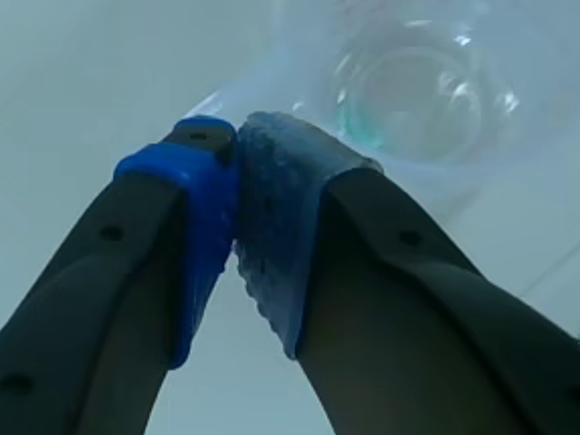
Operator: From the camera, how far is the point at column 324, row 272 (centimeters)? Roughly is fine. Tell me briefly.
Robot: It's about 11 centimeters away.
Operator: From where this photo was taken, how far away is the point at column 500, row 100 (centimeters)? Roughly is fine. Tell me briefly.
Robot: 31 centimeters, roughly.
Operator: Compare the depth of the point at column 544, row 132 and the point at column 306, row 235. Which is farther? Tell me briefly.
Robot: Looks like the point at column 544, row 132.
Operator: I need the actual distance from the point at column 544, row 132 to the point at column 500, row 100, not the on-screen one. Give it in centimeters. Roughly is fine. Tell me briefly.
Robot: Just about 2 centimeters.
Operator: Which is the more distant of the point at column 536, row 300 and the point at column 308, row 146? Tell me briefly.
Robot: The more distant is the point at column 536, row 300.
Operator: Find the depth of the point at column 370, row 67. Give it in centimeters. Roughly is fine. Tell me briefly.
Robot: Looks like 32 centimeters.
